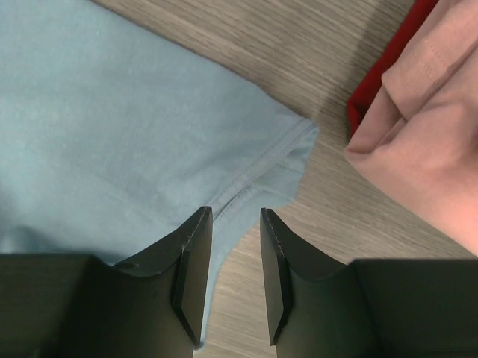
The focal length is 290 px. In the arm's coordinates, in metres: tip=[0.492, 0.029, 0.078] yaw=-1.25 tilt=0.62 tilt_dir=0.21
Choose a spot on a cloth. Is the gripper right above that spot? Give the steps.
Cloth: pixel (414, 145)
Where the gripper would land: (229, 184)
Error right in the picture ≈ 0.082 m
Error up in the picture ≈ 0.036 m
Picture right, in the arm's axes = (cos(yaw), sin(yaw)) = (cos(-1.25), sin(-1.25)) = (0.315, -0.949)
Picture up, in the arm's axes = (-sin(yaw), cos(yaw)) = (0.949, 0.315)
Move = error right × picture right + error up × picture up = 0.082 × (0.315, -0.949) + 0.036 × (0.949, 0.315) = (0.060, -0.066) m
New position = tip + move = (0.492, 0.029) + (0.060, -0.066) = (0.552, -0.037) m
Distance to move = √(0.060² + (-0.066)²) = 0.089 m
Lined up (within 0.02 m)? 0.089 ≥ 0.02, so no
